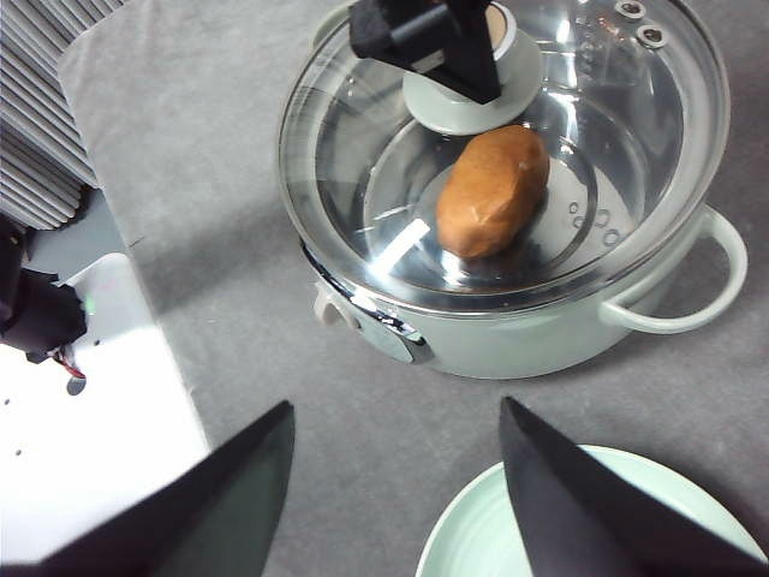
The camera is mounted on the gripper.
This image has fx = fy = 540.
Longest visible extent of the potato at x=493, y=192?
8.9 centimeters.
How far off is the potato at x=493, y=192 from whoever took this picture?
32.1 centimeters.
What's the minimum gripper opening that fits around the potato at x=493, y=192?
5.8 centimeters.
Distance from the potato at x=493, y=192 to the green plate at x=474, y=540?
21.3 centimeters.
